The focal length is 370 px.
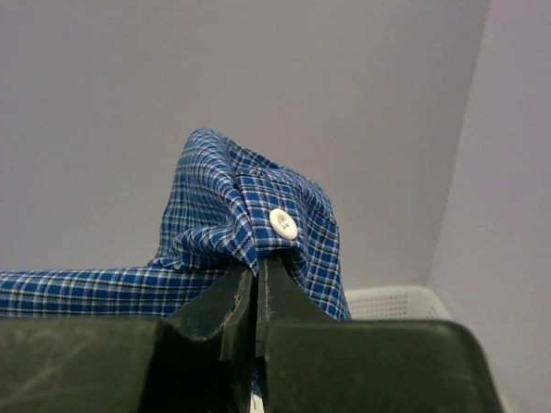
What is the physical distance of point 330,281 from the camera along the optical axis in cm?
16.5

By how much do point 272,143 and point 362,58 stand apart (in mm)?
176

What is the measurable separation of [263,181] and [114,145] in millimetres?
449

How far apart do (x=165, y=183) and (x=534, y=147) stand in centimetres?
50.9

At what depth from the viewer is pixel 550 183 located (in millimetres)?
437

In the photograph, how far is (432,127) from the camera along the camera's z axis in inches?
22.95

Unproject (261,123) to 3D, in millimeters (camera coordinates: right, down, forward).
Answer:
(-21, -123, 541)

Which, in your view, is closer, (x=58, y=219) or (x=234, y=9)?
(x=234, y=9)

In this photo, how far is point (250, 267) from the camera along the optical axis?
0.11 metres

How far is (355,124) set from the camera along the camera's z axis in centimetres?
56.2

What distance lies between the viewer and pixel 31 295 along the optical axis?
0.397 ft

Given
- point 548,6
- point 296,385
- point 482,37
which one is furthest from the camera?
point 482,37

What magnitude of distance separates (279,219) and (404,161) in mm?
524

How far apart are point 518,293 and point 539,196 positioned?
0.14m

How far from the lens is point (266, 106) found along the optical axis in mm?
528

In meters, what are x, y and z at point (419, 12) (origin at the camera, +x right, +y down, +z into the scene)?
(0.197, -0.264, 0.494)

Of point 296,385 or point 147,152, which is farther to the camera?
point 147,152

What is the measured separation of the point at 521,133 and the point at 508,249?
0.534 ft

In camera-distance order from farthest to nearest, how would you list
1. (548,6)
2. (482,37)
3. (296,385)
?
(482,37) → (548,6) → (296,385)

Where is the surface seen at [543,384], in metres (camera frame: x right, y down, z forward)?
(0.358, 0.239, 0.489)

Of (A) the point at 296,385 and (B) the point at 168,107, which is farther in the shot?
(B) the point at 168,107

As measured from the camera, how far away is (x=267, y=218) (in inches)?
5.29

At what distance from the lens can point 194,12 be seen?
1.502 ft
